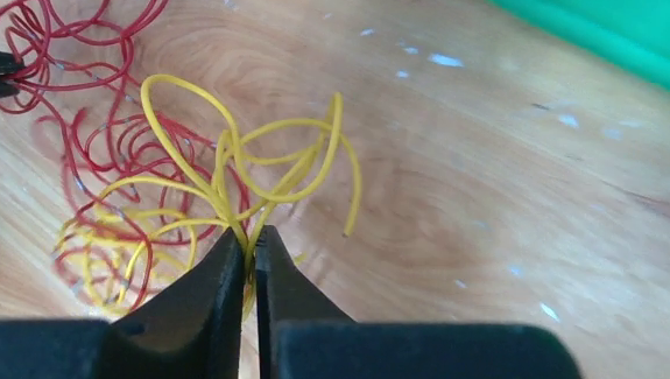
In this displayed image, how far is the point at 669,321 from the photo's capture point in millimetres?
145

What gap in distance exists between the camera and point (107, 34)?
195 millimetres

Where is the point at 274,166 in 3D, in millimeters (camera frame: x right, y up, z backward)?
(-22, 8, -176)

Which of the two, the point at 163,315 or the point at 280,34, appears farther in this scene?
the point at 280,34

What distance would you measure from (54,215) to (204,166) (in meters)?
0.085

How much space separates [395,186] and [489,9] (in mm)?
59

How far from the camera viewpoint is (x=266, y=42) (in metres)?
0.174

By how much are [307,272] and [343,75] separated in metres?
0.068

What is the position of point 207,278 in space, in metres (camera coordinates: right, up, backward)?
(-0.026, -0.018, -0.099)

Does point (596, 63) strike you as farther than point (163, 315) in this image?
Yes

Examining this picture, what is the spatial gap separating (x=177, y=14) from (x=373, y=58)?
0.079 meters

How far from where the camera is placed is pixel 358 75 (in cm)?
16.5

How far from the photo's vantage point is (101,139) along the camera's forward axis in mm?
200

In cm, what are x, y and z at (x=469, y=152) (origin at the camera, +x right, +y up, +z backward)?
(4.0, 1.1, -15.6)

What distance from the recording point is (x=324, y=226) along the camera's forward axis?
6.79 inches

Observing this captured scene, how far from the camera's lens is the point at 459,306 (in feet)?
0.529

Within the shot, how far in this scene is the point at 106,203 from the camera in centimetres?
20.1

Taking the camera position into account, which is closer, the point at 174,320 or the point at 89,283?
the point at 174,320

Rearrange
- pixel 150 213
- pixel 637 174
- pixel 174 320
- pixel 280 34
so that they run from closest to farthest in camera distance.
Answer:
pixel 174 320, pixel 637 174, pixel 280 34, pixel 150 213

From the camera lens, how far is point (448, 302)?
0.532 feet

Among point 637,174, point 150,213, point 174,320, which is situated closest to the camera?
point 174,320

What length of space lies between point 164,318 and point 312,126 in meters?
0.105

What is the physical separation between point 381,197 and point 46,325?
0.454 ft
